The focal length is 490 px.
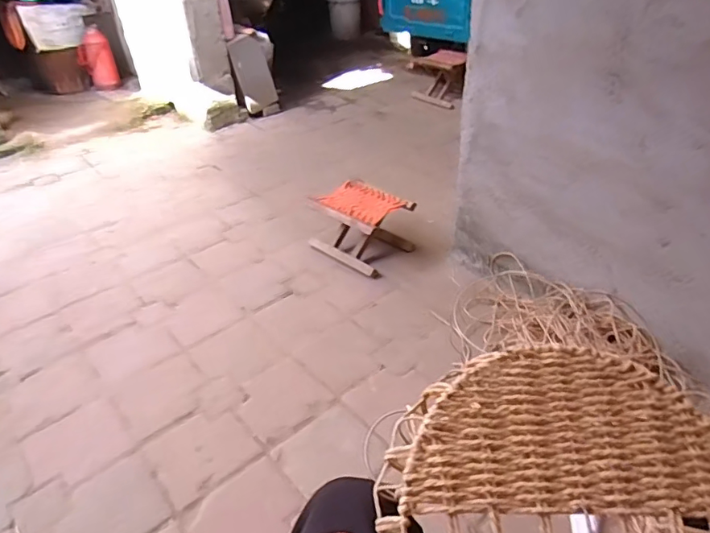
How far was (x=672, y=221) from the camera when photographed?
1.052 m

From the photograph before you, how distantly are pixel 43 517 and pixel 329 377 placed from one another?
643mm

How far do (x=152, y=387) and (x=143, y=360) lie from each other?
116 mm

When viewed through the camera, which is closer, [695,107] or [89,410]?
[695,107]

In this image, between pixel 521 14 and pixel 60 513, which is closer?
pixel 60 513

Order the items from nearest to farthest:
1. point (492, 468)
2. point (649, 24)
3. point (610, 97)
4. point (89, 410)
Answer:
point (492, 468) → point (649, 24) → point (610, 97) → point (89, 410)

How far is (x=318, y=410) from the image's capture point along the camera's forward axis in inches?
45.45

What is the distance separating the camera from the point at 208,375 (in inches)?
48.60

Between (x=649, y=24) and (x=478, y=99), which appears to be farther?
(x=478, y=99)

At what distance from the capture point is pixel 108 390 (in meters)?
1.222

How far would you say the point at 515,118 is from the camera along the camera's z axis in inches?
49.36

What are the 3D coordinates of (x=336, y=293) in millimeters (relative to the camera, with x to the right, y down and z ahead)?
(-58, 82, 1499)

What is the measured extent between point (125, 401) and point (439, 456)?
1.022 metres

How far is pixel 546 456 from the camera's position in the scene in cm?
39.0

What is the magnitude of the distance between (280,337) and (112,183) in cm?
145.6

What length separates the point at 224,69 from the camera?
2.672 metres

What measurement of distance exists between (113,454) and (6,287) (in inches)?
32.51

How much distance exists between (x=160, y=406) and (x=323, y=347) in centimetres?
41.7

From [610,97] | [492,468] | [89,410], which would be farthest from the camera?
[89,410]

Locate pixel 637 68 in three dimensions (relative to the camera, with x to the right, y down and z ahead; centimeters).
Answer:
(57.4, -40.2, 99.9)

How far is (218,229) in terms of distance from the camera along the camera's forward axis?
1.830 m

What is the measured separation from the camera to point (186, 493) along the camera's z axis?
99.0 cm

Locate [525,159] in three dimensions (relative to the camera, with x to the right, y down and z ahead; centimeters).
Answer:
(44.6, -28.0, 128.8)
